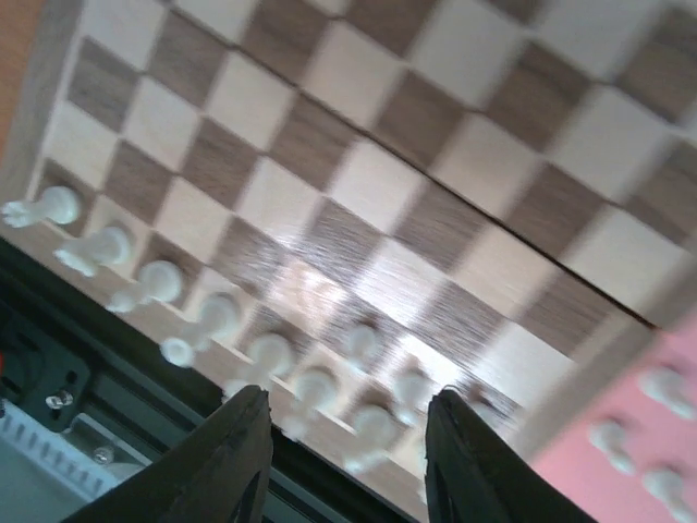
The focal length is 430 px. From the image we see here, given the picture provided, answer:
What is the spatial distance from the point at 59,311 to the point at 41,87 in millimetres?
136

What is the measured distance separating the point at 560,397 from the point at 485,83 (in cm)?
13.2

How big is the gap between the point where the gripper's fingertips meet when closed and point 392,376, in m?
0.102

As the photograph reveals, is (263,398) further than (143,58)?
No

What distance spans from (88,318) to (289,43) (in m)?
0.208

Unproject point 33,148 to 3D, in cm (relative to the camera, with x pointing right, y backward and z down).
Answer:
(-14.9, -19.9, -5.3)

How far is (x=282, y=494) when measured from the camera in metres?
0.264

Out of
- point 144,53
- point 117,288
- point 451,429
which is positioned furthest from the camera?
point 117,288

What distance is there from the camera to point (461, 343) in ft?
0.600

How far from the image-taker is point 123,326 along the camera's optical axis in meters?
0.259

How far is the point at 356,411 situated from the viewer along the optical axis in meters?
0.204

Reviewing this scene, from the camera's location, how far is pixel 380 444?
0.672 ft

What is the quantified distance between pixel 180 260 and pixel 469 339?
0.136 meters

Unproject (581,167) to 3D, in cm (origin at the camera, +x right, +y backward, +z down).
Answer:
(8.4, -15.4, -3.4)

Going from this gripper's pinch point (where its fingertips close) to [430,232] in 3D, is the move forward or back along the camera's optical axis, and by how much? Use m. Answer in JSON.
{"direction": "forward", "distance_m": 0.076}

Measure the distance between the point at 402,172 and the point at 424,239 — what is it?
28 mm

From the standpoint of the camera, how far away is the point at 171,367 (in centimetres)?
25.8

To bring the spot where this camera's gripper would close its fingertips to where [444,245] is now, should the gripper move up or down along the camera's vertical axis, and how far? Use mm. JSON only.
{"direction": "up", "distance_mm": 40}

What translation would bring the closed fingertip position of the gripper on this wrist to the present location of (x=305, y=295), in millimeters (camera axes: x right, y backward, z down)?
(-21, -96, -18)

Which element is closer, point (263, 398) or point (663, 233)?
point (263, 398)

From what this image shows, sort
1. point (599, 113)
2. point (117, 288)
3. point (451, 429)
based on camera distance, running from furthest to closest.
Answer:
point (117, 288) > point (599, 113) > point (451, 429)

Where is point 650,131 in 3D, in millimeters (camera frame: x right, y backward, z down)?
(104, -146, -45)

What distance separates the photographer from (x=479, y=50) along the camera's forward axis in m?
0.150

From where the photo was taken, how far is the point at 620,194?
15.3cm

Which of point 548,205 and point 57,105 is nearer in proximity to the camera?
point 548,205

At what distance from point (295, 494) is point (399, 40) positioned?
25.4 centimetres

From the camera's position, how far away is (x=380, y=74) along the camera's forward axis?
6.24 inches
